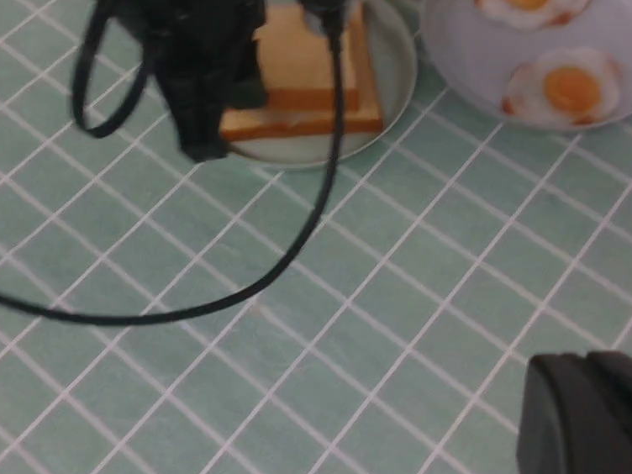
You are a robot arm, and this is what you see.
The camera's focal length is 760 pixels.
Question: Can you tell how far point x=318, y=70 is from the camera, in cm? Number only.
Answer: 54.5

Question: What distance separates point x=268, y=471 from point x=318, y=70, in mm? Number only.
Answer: 276

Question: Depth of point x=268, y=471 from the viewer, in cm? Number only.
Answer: 45.4

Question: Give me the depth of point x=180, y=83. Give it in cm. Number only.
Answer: 38.8

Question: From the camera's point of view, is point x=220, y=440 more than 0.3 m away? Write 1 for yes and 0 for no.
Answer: 1

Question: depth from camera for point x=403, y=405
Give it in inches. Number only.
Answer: 18.7

